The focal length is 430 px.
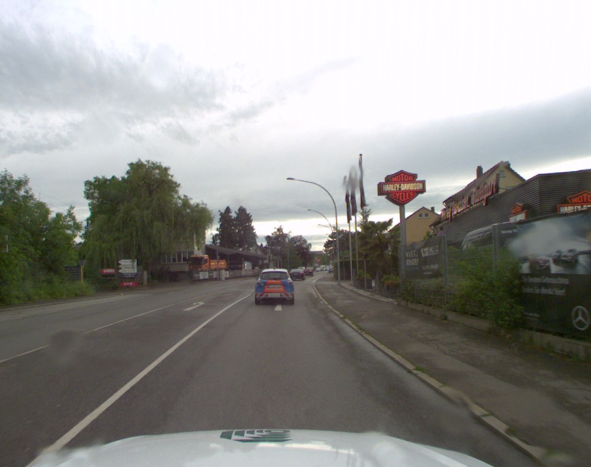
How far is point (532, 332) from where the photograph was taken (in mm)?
7488

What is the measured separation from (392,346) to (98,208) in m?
46.6

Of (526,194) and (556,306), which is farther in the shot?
(526,194)

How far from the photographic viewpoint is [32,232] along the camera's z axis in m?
26.6

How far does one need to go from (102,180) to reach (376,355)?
53076 mm

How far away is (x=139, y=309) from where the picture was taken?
15.4 meters

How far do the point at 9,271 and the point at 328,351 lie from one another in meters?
18.3

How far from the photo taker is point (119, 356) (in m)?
6.84

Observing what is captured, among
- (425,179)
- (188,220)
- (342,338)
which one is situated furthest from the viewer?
(188,220)

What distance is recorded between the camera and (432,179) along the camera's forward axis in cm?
1786

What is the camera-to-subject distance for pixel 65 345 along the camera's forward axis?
789 cm

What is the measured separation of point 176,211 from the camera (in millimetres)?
46515

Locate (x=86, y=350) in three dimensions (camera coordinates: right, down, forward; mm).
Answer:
(-3869, 2122, 7350)

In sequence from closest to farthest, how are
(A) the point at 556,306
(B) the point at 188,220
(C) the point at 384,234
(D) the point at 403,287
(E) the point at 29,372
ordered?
(E) the point at 29,372
(A) the point at 556,306
(D) the point at 403,287
(C) the point at 384,234
(B) the point at 188,220

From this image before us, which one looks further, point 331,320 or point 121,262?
point 121,262

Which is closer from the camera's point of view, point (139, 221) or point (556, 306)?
point (556, 306)

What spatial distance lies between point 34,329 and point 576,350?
36.9 feet

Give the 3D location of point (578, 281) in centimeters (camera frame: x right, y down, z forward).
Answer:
(401, 71, 662)

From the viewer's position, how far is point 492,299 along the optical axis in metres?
8.58

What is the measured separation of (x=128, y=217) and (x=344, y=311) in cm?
3710

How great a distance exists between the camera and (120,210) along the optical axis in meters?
44.8

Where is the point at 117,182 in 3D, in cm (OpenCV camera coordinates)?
(-2116, -595, 4869)

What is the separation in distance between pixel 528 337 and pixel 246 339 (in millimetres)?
5096
